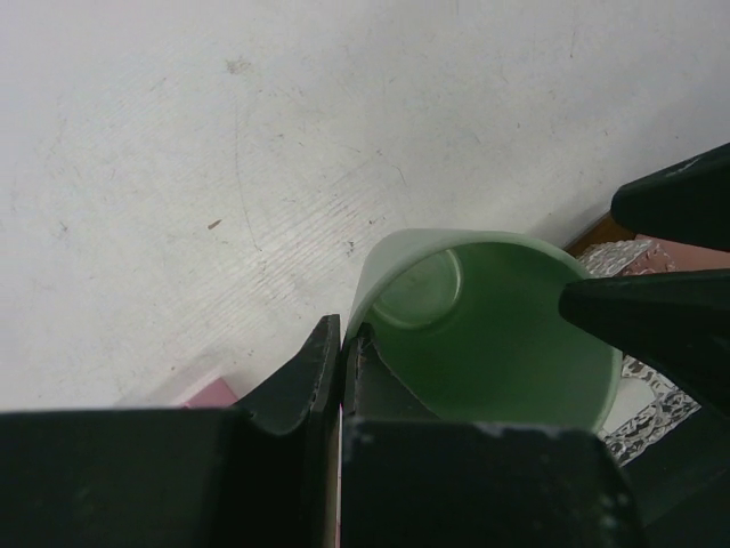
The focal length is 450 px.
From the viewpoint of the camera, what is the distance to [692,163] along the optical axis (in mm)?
115

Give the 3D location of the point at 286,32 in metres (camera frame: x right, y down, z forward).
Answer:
(-0.061, -0.200, 0.361)

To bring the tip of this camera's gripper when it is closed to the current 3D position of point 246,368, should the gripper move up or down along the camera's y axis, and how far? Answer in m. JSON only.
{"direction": "down", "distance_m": 0.056}

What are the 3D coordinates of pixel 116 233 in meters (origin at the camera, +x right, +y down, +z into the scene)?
(-0.202, -0.038, 0.367)

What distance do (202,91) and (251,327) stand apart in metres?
0.196

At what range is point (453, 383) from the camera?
7.64 inches

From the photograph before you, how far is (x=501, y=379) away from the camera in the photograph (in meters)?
0.182

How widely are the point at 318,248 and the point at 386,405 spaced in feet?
0.967

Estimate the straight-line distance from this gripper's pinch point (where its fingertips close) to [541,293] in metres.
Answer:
0.074

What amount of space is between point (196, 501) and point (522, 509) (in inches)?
0.90

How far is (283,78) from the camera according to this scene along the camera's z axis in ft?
1.189

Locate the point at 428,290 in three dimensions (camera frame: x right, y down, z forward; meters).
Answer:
(0.034, 0.006, 0.236)

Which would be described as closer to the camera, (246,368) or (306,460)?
(306,460)

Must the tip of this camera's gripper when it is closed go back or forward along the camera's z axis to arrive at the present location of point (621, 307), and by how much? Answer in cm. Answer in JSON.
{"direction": "back", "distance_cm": 4.3}

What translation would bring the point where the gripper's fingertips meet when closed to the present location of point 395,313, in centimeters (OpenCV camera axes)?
(2.2, 0.1, 9.0)

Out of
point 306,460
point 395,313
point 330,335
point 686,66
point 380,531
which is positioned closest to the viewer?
point 380,531

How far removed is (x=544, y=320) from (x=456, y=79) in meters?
0.263

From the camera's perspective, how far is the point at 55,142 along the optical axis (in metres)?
0.364

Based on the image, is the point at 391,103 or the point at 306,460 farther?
the point at 391,103

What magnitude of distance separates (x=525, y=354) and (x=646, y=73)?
1.042 feet

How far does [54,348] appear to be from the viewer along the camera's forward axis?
0.370m

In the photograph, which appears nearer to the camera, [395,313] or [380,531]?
[380,531]

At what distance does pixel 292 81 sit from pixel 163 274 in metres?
0.190

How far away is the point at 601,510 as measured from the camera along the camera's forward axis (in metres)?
0.030

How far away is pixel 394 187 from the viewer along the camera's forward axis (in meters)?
0.365

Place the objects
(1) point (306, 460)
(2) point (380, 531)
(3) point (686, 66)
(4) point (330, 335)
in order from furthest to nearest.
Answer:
(3) point (686, 66), (4) point (330, 335), (1) point (306, 460), (2) point (380, 531)

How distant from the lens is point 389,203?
14.41 inches
